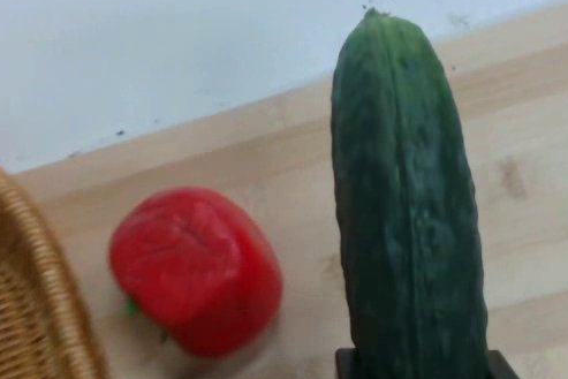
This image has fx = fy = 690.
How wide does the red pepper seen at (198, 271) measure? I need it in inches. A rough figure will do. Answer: 3 inches
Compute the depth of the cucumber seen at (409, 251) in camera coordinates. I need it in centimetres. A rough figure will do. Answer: 15 centimetres
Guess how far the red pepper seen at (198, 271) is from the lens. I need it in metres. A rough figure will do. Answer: 0.30 metres
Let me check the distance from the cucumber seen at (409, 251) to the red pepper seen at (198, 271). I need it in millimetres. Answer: 168 millimetres
